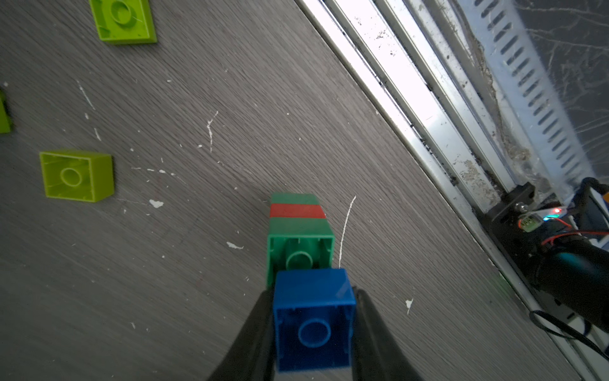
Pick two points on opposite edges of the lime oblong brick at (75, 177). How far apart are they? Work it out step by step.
Physical size ~ 3.5 cm
Edges: (74, 200), (78, 150)
Size in the image = sqrt((78 - 74)**2 + (200 - 150)**2) = 50 px
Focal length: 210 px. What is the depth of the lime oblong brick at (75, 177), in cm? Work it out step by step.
Depth = focal length * physical size / size in the image = 210 * 3.5 / 50 = 14.7 cm
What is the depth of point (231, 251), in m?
0.205
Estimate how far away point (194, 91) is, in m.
0.168
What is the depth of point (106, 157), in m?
0.165
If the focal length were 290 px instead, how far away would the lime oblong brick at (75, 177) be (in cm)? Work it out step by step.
Depth = focal length * physical size / size in the image = 290 * 3.5 / 50 = 20.3 cm
